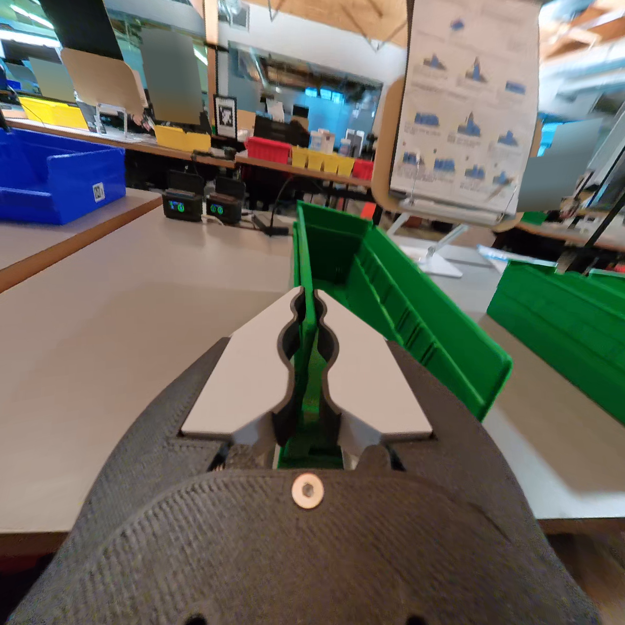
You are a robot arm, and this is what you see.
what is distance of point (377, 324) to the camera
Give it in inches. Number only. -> 10.3
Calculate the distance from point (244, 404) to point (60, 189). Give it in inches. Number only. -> 22.3
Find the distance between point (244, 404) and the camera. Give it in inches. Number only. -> 2.8
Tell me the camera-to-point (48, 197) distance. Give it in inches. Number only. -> 15.9
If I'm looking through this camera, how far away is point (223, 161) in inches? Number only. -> 62.8
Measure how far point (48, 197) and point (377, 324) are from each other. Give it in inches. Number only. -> 20.8
